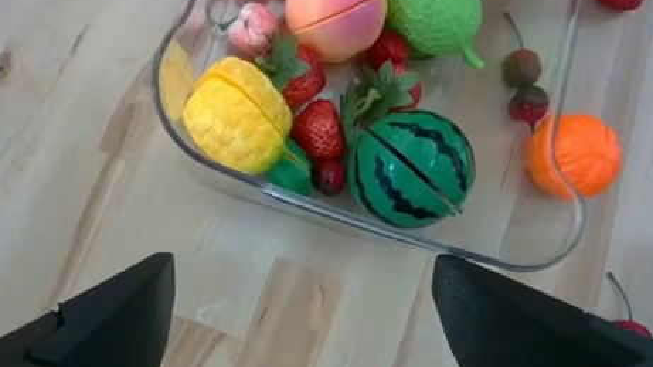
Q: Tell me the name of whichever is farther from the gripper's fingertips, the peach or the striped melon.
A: The peach
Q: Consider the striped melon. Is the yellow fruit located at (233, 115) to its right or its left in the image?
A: Left
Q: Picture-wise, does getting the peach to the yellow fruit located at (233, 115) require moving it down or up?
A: Down
